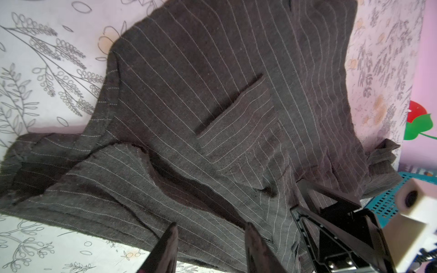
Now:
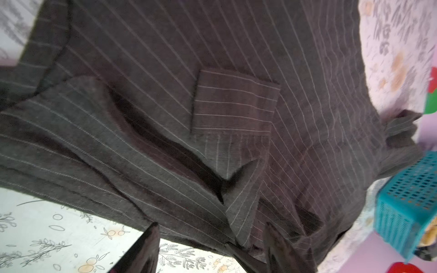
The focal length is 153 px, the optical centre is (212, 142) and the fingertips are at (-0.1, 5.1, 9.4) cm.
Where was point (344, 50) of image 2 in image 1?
[332, 97]
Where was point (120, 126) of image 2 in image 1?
[149, 173]
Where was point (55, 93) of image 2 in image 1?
[103, 153]
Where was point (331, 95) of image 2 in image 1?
[321, 137]
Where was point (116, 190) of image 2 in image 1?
[141, 223]
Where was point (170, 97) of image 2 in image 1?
[189, 147]
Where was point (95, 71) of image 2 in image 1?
[135, 133]
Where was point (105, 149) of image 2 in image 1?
[134, 189]
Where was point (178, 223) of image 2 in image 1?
[188, 246]
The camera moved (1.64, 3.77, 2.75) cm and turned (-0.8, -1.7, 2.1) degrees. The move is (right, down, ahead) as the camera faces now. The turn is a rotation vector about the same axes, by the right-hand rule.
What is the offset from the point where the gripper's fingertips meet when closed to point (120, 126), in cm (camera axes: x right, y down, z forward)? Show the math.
Same point in image 1: (149, 173)
Lens distortion: small, but non-square pixels can throw off triangulation
Depth ≈ 11.4 cm
Right of the camera = (x − centre x) × depth / focal length = (120 − 212) × 11.4 / 153 = -6.9 cm
Down from the camera = (y − centre y) × depth / focal length = (126 − 142) × 11.4 / 153 = -1.2 cm
Offset = (right, down, depth) − fingertips = (-6.9, -1.2, 11.4) − (-0.1, 5.1, 9.4) = (-6.8, -6.3, 2.0) cm
Is that point where the fingertips would close? no
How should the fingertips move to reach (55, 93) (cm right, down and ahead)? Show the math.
Same point in image 1: (103, 153)
Lens distortion: small
With the camera's turn undone = (103, 153) rotated by (0.8, 1.7, -2.1) degrees = (110, 154)
Parallax in y = 154 − 93 = 61 px
Pixels from centre = 154 − 142 = 12 px
Depth = (focal length × move down − pixels from centre × move ahead) / parallax = (153 × 3.77 − 12 × 2.75) / 61 = (576.81 − 33) / 61 = 543.81 / 61 = 8.9 cm
Right of the camera ≈ -9.2 cm
Down from the camera ≈ -2.7 cm
Offset = (right, down, depth) − fingertips = (-9.2, -2.7, 8.9) − (-0.1, 5.1, 9.4) = (-9.1, -7.8, -0.5) cm
Is that point where the fingertips would close? no
